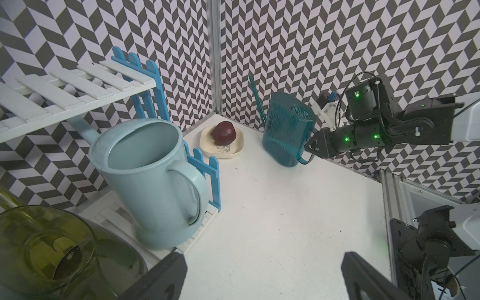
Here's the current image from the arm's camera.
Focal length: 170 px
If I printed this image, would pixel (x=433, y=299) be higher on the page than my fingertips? No
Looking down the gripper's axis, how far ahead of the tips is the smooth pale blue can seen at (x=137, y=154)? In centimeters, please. 15.7 cm
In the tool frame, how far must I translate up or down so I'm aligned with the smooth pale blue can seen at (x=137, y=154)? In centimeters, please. Down: 2.5 cm
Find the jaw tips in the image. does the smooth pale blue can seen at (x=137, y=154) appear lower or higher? Higher
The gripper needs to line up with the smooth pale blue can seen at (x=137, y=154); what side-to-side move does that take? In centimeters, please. Left: 16.0 cm
